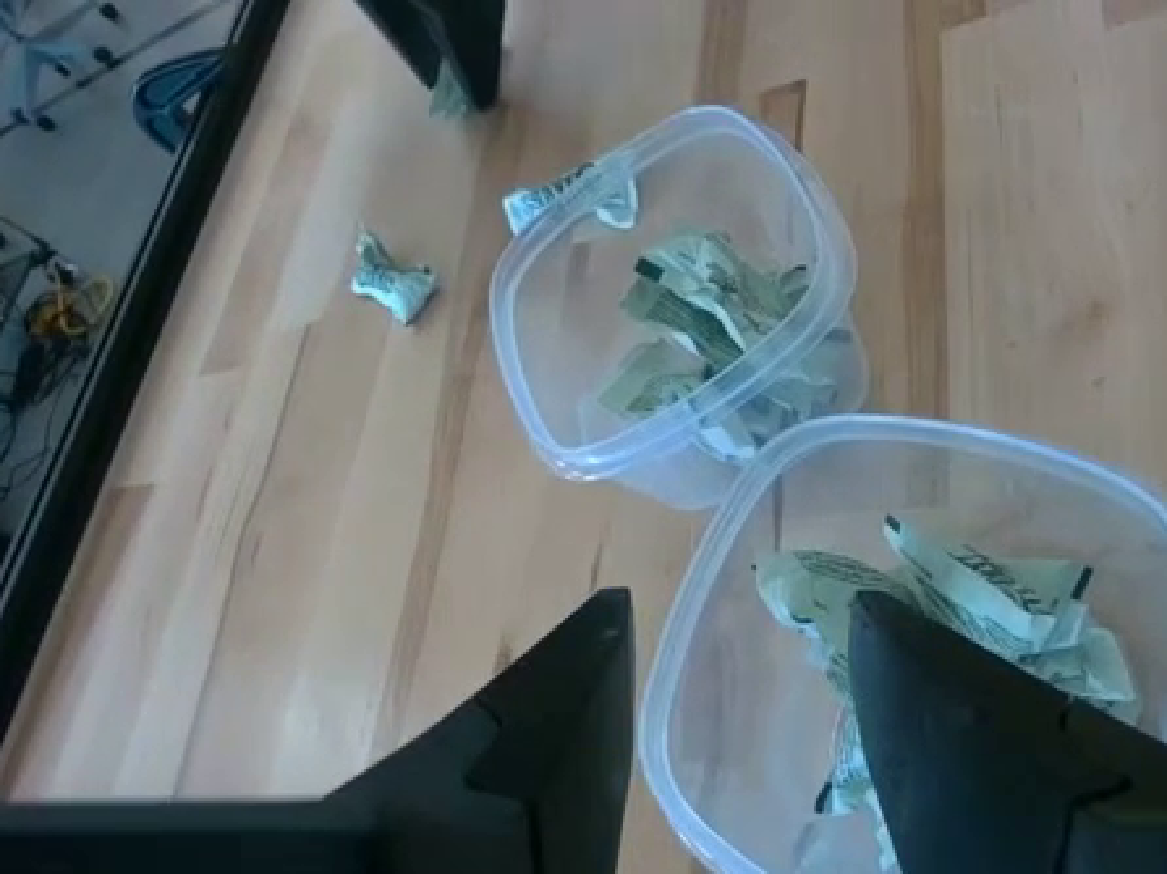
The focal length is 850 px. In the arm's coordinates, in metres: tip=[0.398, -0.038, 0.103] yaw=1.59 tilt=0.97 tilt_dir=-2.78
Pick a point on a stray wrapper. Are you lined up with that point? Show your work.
Stray wrapper: at (393, 286)
Going straight down, the gripper lands at: (909, 771)
Gap right in the image ≈ -0.168 m
Gap up in the image ≈ 0.197 m
Image right, in the arm's axes = (cos(yaw), sin(yaw)) = (cos(1.59), sin(1.59)) = (-0.019, 1.000)
Image up, in the arm's axes = (-sin(yaw), cos(yaw)) = (-1.000, -0.019)
Move = gap right × image right + gap up × image up = -0.168 × (-0.019, 1.000) + 0.197 × (-1.000, -0.019) = (-0.194, -0.172) m
Goal = tip + move = (0.398, -0.038) + (-0.194, -0.172) = (0.204, -0.210) m
Length of the move = √((-0.194)² + (-0.172)²) = 0.259 m
Lined up (within 0.02 m)? 0.259 ≥ 0.02, so no
